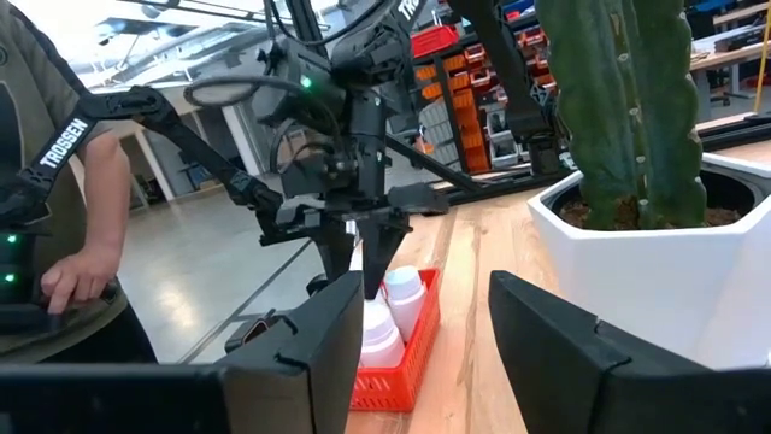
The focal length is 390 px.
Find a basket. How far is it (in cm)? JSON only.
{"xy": [387, 386], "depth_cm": 31.5}
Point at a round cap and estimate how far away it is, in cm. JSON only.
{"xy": [402, 279], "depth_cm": 37.1}
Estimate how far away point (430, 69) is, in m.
2.473
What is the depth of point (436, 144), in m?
2.594
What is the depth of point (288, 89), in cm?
33.4
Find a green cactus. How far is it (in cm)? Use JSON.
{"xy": [619, 40], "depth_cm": 19.9}
